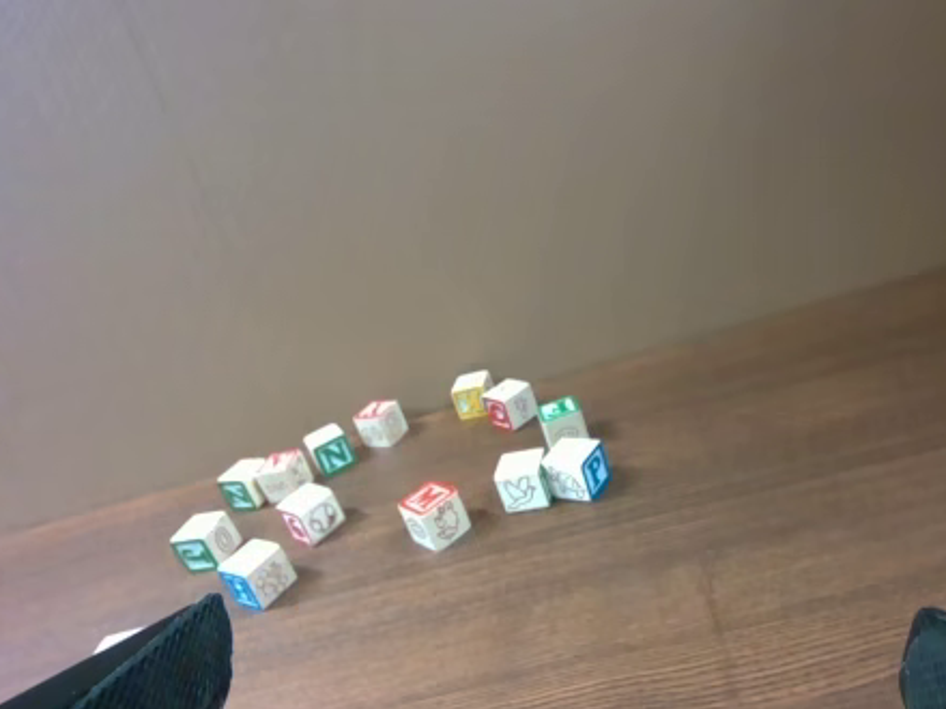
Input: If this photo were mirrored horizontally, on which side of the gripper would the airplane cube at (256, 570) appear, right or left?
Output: Right.
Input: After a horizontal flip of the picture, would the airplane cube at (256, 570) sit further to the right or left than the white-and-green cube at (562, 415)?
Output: Right.
